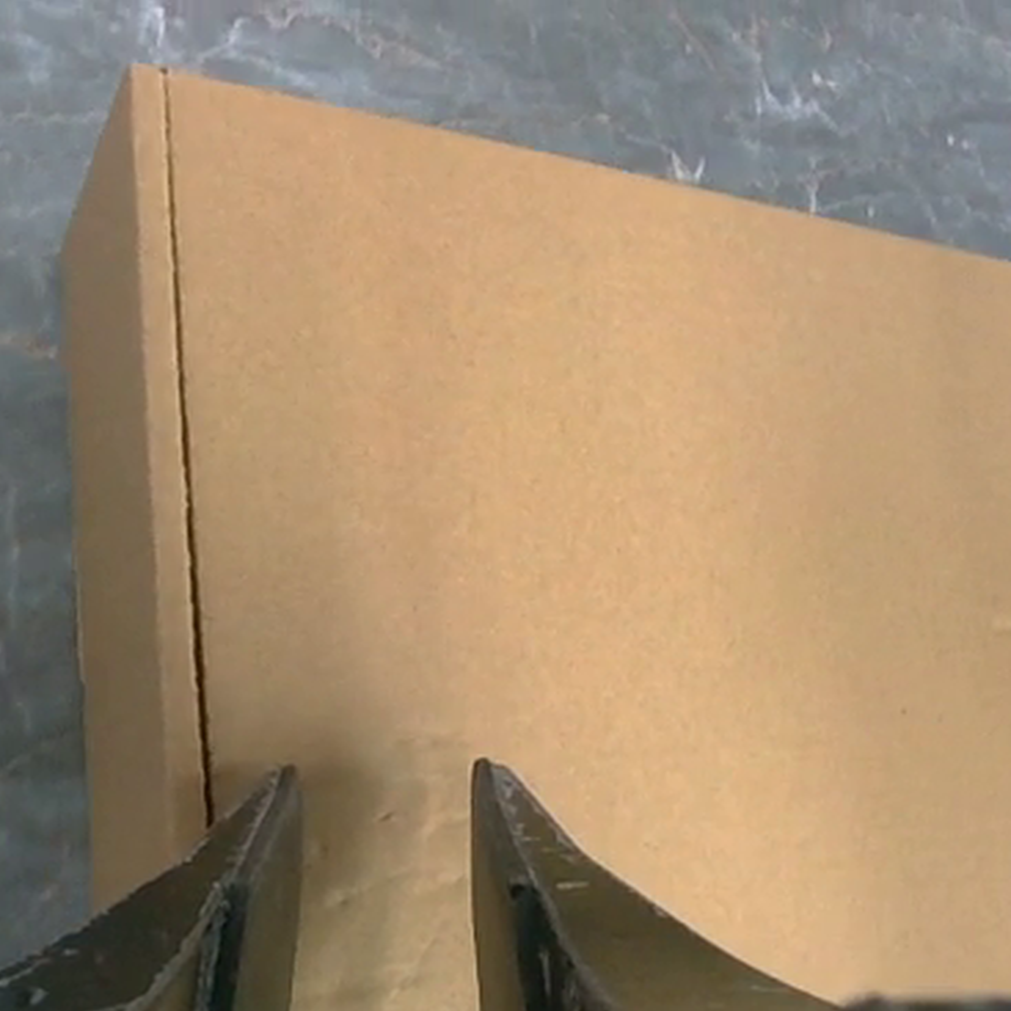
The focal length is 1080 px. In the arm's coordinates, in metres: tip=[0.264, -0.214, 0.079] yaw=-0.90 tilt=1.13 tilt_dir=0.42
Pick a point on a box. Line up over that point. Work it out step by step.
Box: pixel (657, 494)
Spot straight below the gripper: (352, 801)
Error right in the image ≈ 0.057 m
Error up in the image ≈ 0.056 m
Image right, in the arm's axes = (cos(yaw), sin(yaw)) = (cos(-0.90), sin(-0.90)) = (0.622, -0.783)
Image up, in the arm's axes = (-sin(yaw), cos(yaw)) = (0.783, 0.622)
Move = error right × image right + error up × image up = 0.057 × (0.622, -0.783) + 0.056 × (0.783, 0.622) = (0.079, -0.010) m
Target = tip + move = (0.264, -0.214) + (0.079, -0.010) = (0.343, -0.224) m
Length of the move = √(0.079² + (-0.010)²) = 0.080 m
Lined up already (within 0.02 m)? 0.080 ≥ 0.02, so no
